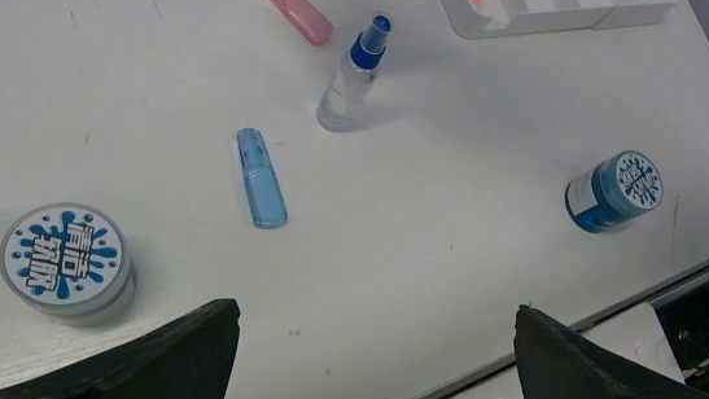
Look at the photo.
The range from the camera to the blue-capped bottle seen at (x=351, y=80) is 386 mm.
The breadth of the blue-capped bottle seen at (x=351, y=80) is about 29 mm.
